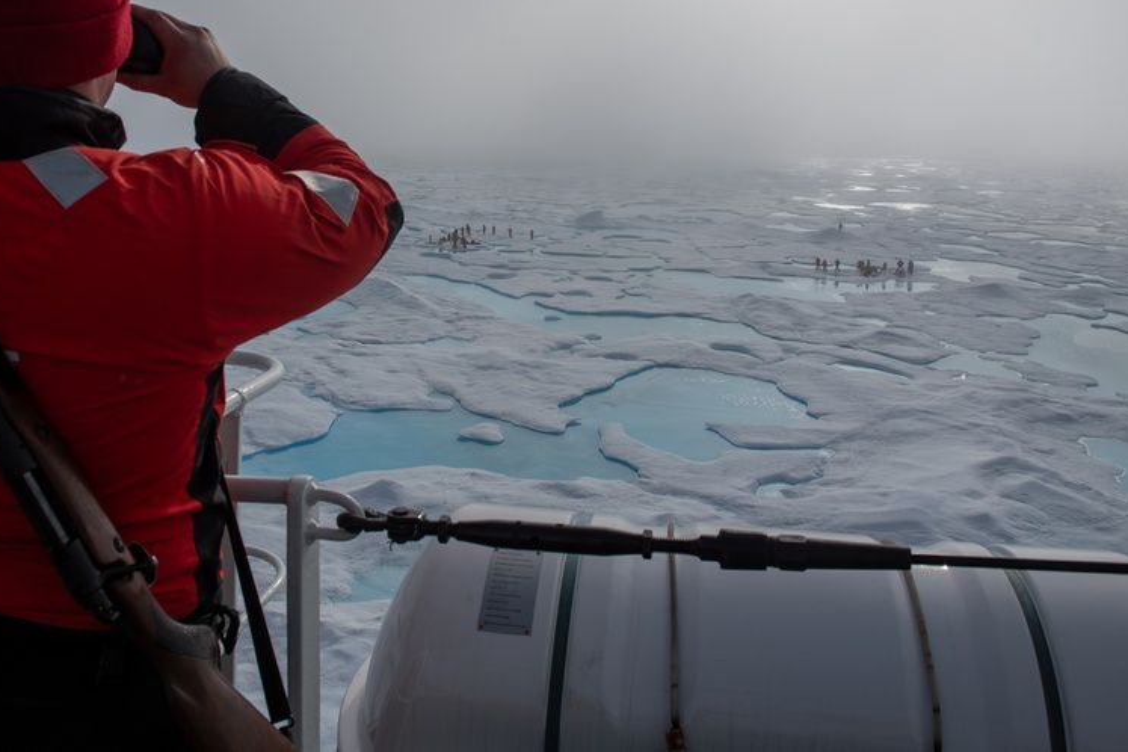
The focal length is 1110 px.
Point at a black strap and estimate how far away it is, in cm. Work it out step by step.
Position in the image: (248, 580)
Edge pixels: (209, 375), (287, 734)
Span in the image = √((287 - 209)² + (734 - 375)²) = 367 px
Real span ≈ 51.5 cm
Distance = focal length × real span / span in the image = 1110 × 51.5 / 367 = 155.8 cm
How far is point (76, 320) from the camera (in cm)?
119.5
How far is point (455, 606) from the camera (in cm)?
173.0
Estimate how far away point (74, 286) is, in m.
1.18
